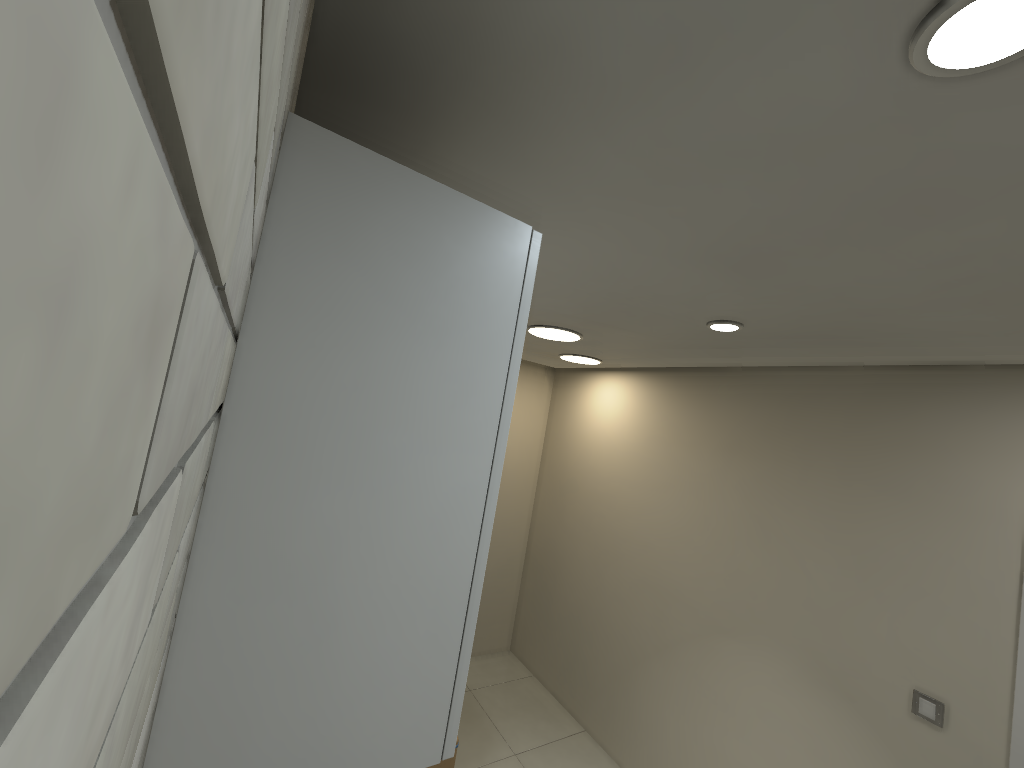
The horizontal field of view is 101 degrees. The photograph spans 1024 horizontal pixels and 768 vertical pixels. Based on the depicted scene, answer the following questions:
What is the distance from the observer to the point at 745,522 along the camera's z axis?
2225mm

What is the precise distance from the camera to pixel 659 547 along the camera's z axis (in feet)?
8.60

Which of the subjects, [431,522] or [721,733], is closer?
[431,522]

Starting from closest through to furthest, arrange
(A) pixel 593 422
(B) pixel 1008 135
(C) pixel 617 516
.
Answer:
(B) pixel 1008 135 < (C) pixel 617 516 < (A) pixel 593 422

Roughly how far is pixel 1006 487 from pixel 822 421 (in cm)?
61.4

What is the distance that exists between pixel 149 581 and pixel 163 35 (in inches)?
6.30

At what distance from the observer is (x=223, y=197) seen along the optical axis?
115 mm

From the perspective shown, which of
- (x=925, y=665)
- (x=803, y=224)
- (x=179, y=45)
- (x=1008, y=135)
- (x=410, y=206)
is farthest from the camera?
(x=925, y=665)

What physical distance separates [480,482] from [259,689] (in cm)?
30.9

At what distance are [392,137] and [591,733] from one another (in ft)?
11.51

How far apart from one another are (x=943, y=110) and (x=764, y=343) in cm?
139.6

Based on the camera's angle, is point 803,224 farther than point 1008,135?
Yes

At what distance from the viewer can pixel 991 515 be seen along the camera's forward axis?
1.52 meters

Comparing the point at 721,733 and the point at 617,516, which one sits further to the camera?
the point at 617,516

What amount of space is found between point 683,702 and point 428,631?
2.54m

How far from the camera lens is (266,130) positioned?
0.703 ft

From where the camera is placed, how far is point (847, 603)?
5.960 ft

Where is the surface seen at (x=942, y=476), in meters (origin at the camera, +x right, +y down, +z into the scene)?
(1.687, 0.363, 1.647)

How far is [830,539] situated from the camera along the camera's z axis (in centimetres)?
190.7

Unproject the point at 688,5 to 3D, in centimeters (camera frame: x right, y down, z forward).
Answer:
(20.3, -43.5, 48.2)

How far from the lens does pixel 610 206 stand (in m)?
0.94

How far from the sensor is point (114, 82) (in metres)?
0.04

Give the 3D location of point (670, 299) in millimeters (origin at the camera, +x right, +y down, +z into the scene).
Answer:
(559, -298, 1481)
